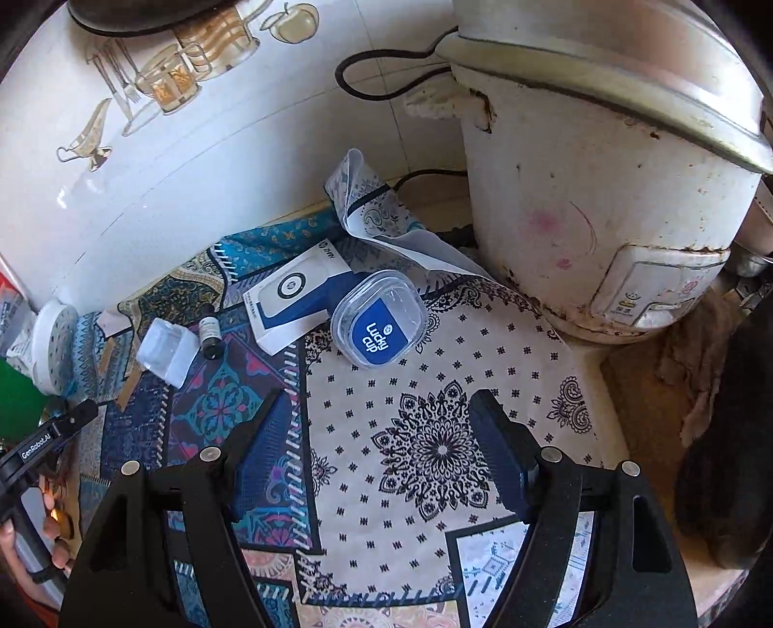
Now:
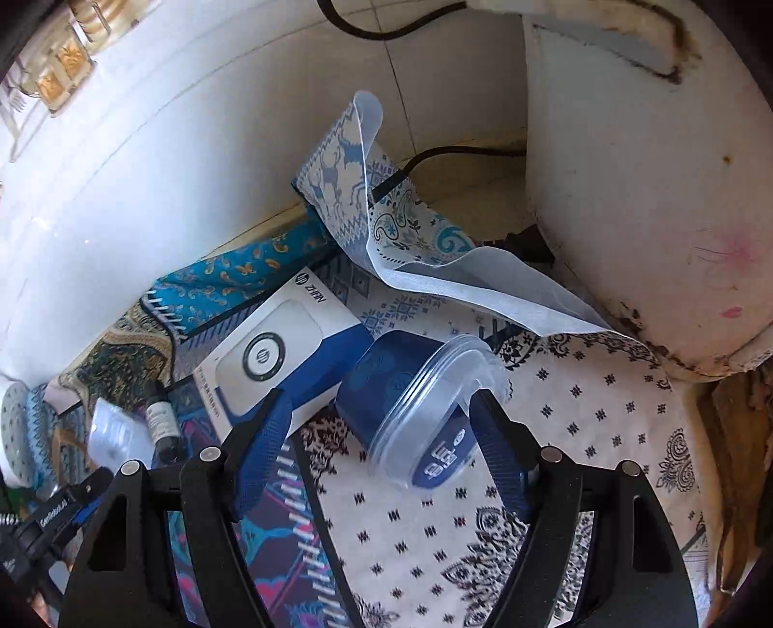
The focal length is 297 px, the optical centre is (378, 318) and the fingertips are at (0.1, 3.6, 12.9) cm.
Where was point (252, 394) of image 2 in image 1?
[281, 305]
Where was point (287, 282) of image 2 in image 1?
[313, 246]
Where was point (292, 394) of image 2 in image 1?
[304, 306]
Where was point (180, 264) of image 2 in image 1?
[244, 228]
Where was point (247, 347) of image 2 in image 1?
[282, 280]
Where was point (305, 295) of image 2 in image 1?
[323, 254]
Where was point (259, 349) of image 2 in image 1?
[289, 281]
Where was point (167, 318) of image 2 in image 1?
[225, 265]
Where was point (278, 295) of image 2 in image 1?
[306, 253]
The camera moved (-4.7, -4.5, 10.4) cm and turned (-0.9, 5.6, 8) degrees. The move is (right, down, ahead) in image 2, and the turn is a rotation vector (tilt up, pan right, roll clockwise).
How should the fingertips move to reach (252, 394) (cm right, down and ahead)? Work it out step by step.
Same point in image 1: (281, 305)
Lens distortion: too large to triangulate
Depth ≈ 15.5 cm
Right of the camera ≈ -7.2 cm
Down from the camera ≈ 4.3 cm
Offset = (right, down, depth) - fingertips = (-7.2, 4.3, 15.5) - (0.1, 3.6, 12.9) = (-7.3, 0.7, 2.6) cm
Between the fingers? no
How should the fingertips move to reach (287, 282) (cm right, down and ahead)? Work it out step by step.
Same point in image 1: (313, 246)
Lens distortion: too large to triangulate
Depth ≈ 18.7 cm
Right of the camera ≈ -6.0 cm
Down from the camera ≈ -2.3 cm
Offset = (right, down, depth) - fingertips = (-6.0, -2.3, 18.7) - (0.1, 3.6, 12.9) = (-6.1, -5.9, 5.8) cm
Between the fingers? no
